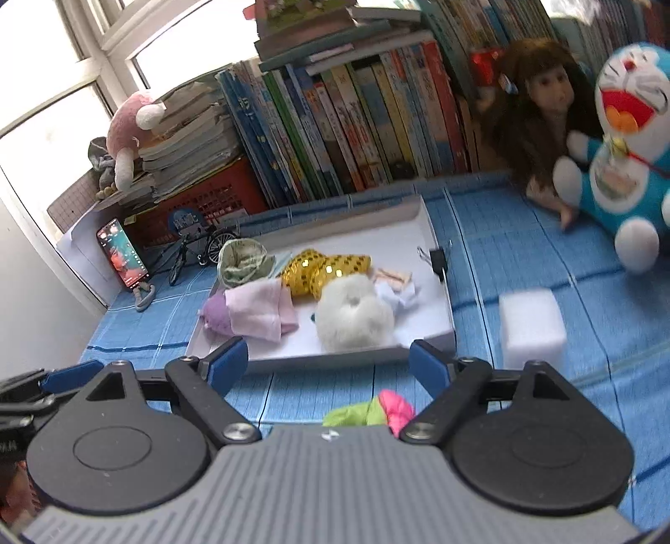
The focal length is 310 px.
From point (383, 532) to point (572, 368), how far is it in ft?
0.87

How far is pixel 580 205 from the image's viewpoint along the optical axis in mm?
294

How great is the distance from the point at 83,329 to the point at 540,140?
0.88 m

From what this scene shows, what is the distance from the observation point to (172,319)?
456mm

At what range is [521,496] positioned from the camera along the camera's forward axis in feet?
0.11

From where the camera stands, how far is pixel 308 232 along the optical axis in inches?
18.46

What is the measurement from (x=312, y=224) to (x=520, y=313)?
326mm

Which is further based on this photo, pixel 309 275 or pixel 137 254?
pixel 137 254

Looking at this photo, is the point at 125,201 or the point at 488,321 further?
the point at 125,201

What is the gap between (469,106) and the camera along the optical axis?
41.0 cm

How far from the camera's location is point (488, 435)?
50 millimetres

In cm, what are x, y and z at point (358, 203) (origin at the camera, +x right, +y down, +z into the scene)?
(4.4, -10.7, 51.3)

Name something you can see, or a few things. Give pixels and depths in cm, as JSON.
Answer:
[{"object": "white foam block", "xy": [530, 331], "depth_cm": 18.5}]

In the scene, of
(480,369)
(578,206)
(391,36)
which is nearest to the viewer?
(480,369)

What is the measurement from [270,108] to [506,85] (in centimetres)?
36.3

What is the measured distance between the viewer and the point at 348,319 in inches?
11.11

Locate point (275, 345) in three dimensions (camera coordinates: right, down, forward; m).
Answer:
(-0.065, 0.090, 0.348)

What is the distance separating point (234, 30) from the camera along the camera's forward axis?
20.78 inches
